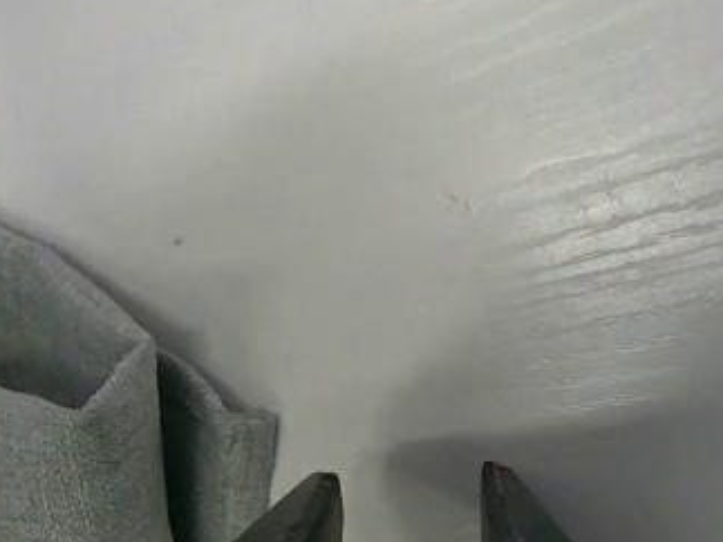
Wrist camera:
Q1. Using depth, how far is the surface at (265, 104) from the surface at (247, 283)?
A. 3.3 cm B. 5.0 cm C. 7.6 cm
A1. A

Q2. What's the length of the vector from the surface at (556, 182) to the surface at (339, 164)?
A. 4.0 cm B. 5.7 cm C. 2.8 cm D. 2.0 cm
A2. A

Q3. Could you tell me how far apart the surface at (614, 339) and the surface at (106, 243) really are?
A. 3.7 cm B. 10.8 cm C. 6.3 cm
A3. B

